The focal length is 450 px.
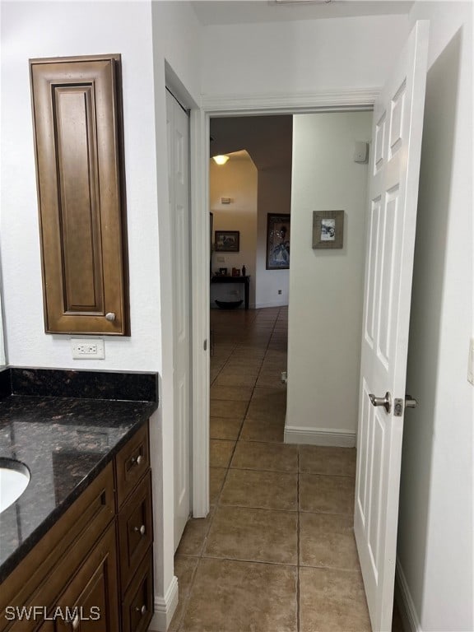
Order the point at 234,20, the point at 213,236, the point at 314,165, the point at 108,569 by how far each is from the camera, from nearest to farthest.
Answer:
the point at 108,569 → the point at 234,20 → the point at 314,165 → the point at 213,236

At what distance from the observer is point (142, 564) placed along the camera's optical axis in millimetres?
1559

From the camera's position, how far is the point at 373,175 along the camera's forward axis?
1.98 meters

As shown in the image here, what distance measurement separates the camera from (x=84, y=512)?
113 cm

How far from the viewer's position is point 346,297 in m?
3.05

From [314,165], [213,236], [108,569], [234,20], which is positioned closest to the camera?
[108,569]

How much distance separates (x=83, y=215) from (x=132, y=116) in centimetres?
36

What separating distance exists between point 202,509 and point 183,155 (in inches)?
71.0

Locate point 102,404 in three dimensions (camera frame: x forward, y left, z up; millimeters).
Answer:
(1570, 473, -311)

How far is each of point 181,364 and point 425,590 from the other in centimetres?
127

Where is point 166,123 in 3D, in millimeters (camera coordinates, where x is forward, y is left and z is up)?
(1639, 258, 705)

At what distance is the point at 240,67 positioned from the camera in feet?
6.75

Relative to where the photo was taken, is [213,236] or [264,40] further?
[213,236]

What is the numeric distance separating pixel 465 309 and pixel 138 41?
4.19ft

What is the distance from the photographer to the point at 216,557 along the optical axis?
6.89 ft

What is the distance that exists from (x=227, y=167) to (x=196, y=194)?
7.56m

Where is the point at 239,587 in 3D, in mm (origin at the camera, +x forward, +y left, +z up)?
(1925, -12, -1169)

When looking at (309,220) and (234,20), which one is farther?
(309,220)

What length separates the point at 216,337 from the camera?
270 inches

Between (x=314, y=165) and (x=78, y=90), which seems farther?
(x=314, y=165)

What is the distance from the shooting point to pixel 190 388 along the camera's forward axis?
2268 millimetres

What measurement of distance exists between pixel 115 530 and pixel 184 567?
2.91 ft

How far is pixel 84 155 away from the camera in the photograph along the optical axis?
148cm
